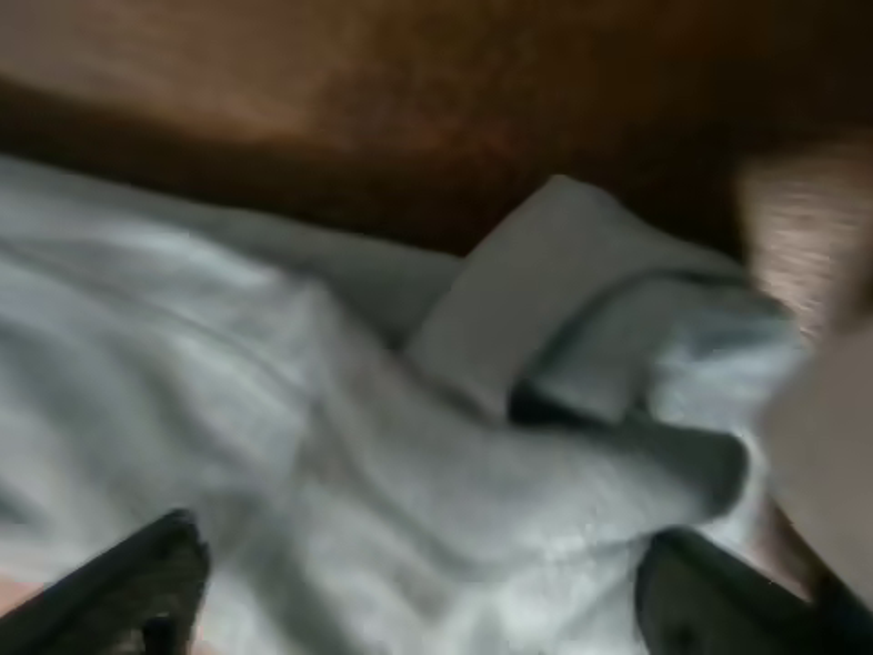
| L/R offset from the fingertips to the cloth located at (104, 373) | Left 6.7cm |
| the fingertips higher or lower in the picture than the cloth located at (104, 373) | Lower |
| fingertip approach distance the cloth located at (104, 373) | 3.8cm |
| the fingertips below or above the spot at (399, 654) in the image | Above |
